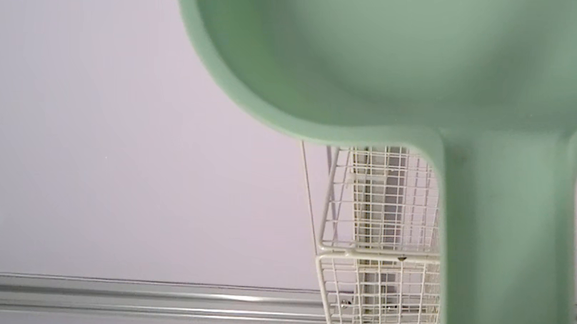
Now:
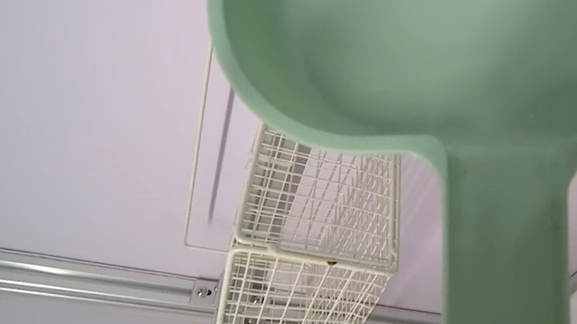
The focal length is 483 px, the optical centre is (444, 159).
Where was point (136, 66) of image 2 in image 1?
[250, 117]
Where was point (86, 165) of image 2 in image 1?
[232, 207]
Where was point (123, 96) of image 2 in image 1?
[246, 145]
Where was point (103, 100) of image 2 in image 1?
[233, 151]
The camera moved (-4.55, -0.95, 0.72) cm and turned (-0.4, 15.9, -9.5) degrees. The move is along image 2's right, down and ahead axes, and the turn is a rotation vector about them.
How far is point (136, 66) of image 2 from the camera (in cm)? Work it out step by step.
In image 1: (250, 117)
Lens distortion: small
With the camera's turn undone = (250, 117) rotated by (0.4, -15.9, 9.5) degrees = (83, 57)
Disparity in x = 83 - 136 = -53 px
Pixels from centre = 83 - 444 = -361 px
Depth = (focal length * move right - pixels from centre * move ahead) / disparity = (483 * (-4.55) - (-361) * 0.72) / (-53) = (-2197.65 - (-259.92)) / (-53) = -1937.73 / (-53) = 36.6 cm
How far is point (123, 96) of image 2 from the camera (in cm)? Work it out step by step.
In image 1: (246, 145)
Lens distortion: small
With the camera's turn undone = (246, 145) rotated by (0.4, -15.9, 9.5) degrees = (71, 88)
Disparity in x = 71 - 123 = -52 px
Pixels from centre = 71 - 444 = -373 px
Depth = (focal length * move right - pixels from centre * move ahead) / disparity = (483 * (-4.55) - (-373) * 0.72) / (-52) = (-2197.65 - (-268.56)) / (-52) = -1929.09 / (-52) = 37.1 cm
